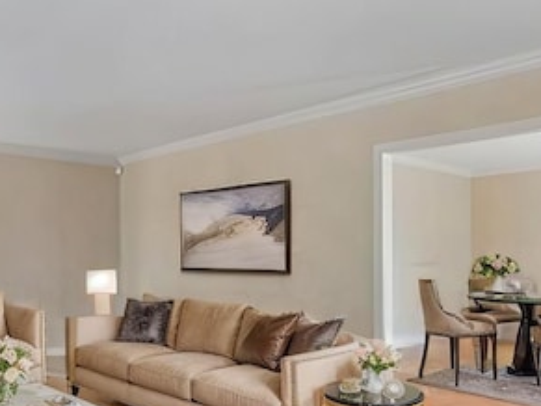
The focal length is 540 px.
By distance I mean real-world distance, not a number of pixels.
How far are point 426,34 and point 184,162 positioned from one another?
3440 millimetres

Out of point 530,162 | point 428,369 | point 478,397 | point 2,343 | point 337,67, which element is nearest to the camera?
point 2,343

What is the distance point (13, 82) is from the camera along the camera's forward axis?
3.85 metres

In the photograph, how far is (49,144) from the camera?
6057mm

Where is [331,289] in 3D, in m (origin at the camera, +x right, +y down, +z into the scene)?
(0.51, 0.78, 4.92)

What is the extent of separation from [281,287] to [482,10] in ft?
9.58

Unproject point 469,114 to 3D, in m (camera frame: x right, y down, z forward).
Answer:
(1.36, -0.60, 4.26)

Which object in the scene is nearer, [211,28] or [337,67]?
[211,28]

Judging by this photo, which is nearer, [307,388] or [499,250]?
[307,388]

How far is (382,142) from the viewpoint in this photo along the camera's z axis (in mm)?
4693

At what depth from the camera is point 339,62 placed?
390cm

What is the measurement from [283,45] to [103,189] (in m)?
4.20

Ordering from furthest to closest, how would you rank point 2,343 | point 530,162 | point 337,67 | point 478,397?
point 530,162 > point 478,397 > point 337,67 > point 2,343

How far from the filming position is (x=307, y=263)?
512 centimetres

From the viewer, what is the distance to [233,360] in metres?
3.91

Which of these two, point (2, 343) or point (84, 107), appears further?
point (84, 107)

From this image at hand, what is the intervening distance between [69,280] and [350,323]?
3.65m

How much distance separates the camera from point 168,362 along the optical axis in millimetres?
3739

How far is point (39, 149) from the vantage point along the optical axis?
20.5 ft

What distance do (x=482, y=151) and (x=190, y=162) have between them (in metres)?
3.60

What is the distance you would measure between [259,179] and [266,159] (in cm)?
21

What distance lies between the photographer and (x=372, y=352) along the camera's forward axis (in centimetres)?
297

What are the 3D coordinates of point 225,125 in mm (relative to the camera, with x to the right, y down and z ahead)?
(-492, -775, 5665)
